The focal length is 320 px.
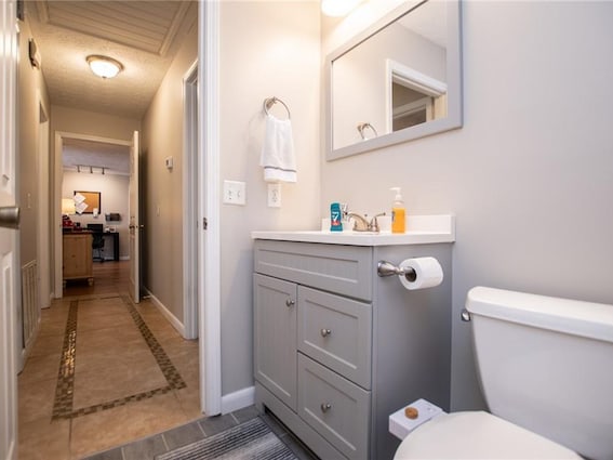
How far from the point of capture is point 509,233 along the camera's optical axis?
43.5 inches

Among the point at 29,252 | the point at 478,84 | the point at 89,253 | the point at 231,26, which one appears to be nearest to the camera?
the point at 478,84

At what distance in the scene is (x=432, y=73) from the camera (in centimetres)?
132

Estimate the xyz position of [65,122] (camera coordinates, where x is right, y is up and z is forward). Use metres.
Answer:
(-3.02, 1.34, 3.89)

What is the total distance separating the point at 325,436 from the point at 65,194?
28.2 feet

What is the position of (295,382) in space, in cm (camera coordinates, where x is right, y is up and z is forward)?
(-4, -61, 126)

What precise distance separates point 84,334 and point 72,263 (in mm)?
2486

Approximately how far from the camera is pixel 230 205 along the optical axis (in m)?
1.55

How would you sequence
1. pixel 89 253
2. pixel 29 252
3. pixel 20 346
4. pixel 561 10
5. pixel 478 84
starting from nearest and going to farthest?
pixel 561 10 < pixel 478 84 < pixel 20 346 < pixel 29 252 < pixel 89 253

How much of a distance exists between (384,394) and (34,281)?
9.50 ft

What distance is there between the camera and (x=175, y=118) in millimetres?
2783

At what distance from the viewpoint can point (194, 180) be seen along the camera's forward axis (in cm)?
247

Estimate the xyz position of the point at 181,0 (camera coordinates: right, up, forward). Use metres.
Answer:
(-0.85, 1.54, 2.11)

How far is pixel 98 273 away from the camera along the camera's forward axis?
18.8 ft

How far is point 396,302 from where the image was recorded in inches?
39.8

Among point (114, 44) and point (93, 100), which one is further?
point (93, 100)

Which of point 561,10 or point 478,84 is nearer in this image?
point 561,10

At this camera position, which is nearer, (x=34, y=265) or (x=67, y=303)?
(x=34, y=265)

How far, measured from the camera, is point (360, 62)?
65.5 inches

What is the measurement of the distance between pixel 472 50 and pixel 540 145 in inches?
17.9

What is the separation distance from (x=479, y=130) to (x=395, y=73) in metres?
0.55

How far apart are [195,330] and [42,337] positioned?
1.24 metres

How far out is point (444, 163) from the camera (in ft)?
4.21
